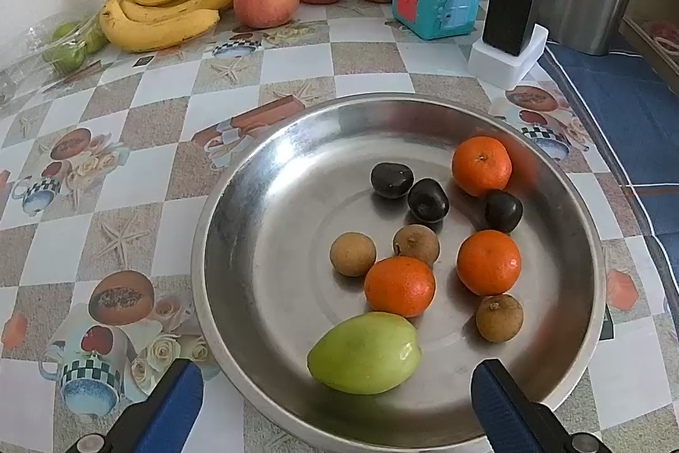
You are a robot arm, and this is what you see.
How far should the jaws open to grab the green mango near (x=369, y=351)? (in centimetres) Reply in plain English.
The true width of the green mango near (x=369, y=351) is 4 centimetres.

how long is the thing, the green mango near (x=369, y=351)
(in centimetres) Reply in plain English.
The real-world length of the green mango near (x=369, y=351) comes to approximately 5 centimetres.

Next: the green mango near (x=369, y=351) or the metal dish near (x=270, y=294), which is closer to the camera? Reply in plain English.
Of the green mango near (x=369, y=351) and the metal dish near (x=270, y=294), the shallower in depth is the green mango.

